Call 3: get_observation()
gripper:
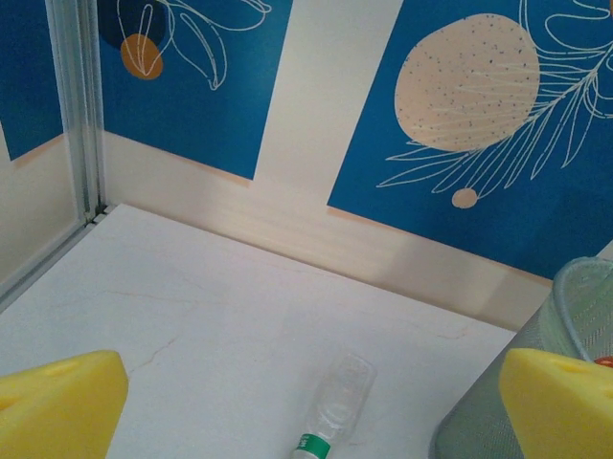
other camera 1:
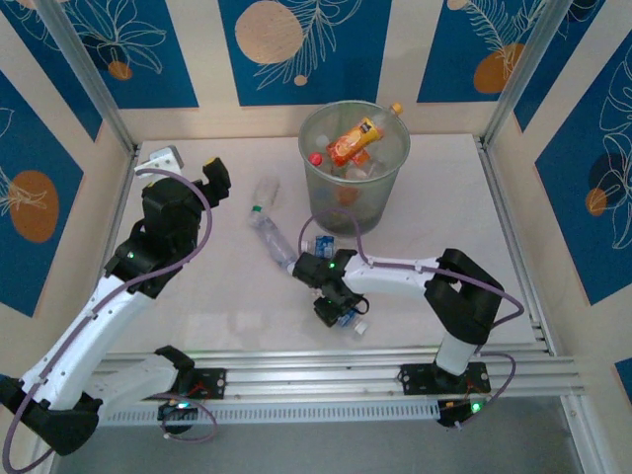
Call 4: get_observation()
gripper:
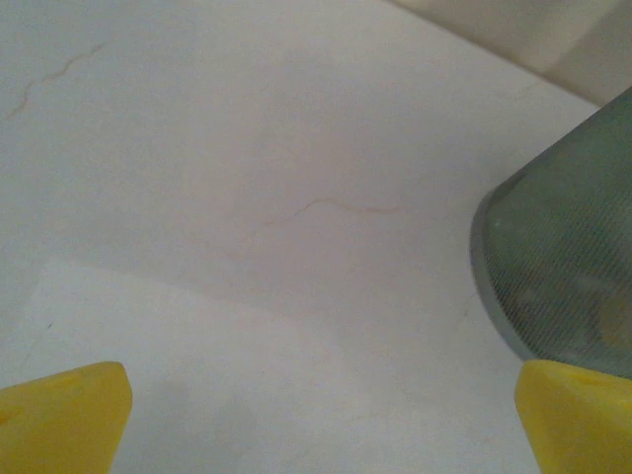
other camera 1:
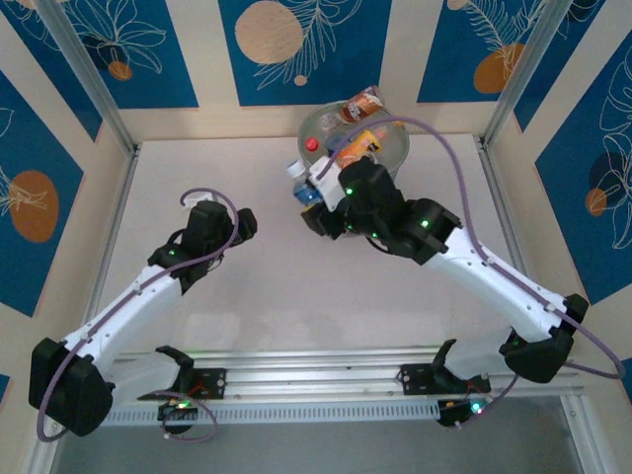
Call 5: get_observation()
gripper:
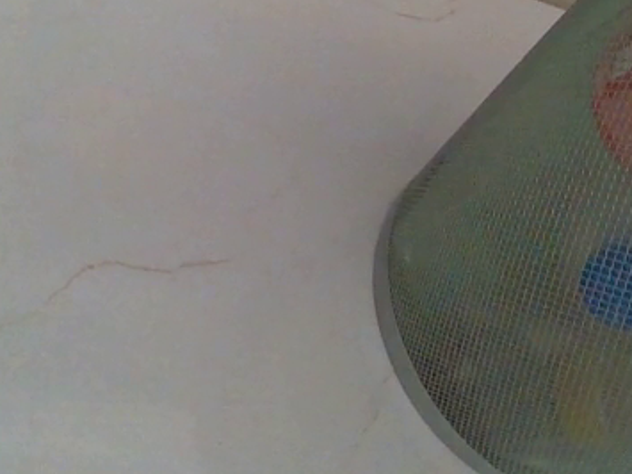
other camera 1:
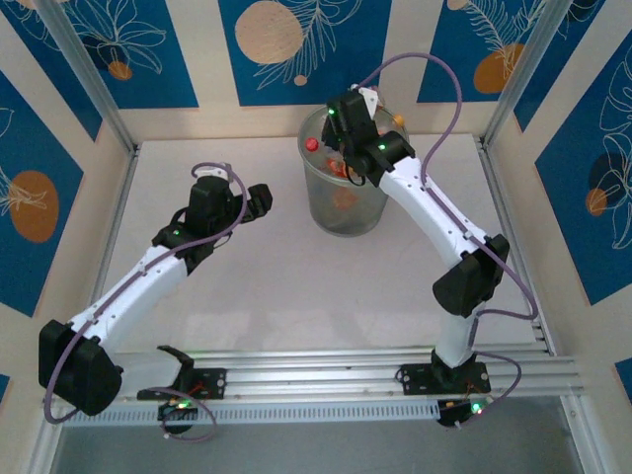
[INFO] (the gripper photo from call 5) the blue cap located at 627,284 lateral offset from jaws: 10 cm right.
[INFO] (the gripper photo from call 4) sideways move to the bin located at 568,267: 17 cm right.
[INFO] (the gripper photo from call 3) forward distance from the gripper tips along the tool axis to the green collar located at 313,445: 19 cm.
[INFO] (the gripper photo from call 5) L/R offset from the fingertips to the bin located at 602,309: 10 cm right.
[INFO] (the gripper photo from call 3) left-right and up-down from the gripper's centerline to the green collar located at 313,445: 0 cm right / 31 cm down.
